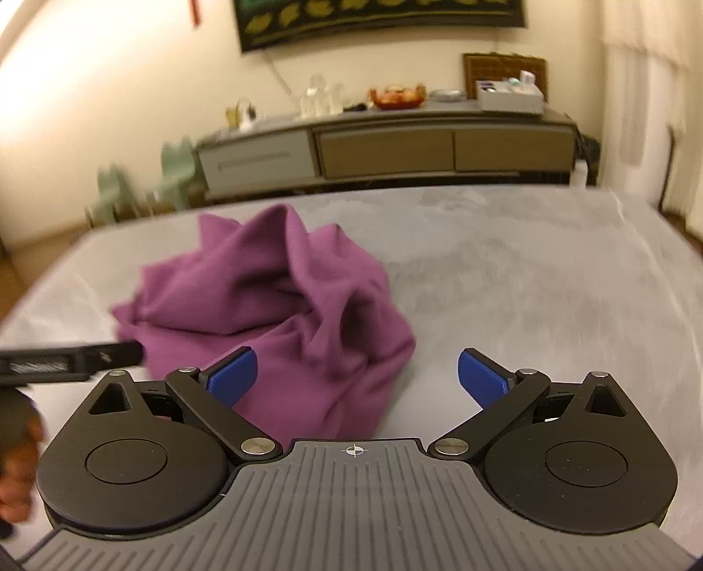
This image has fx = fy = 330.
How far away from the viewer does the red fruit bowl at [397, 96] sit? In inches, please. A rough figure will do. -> Approximately 54 inches.
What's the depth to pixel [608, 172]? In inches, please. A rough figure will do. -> Depth: 53 inches.
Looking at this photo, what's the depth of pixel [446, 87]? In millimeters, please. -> Approximately 1513 millimeters.
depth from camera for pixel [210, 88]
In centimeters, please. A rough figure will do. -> Its depth is about 160 centimeters.
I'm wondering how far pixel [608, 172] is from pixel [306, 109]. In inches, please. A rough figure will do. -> Just about 65 inches.
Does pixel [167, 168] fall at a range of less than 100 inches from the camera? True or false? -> true
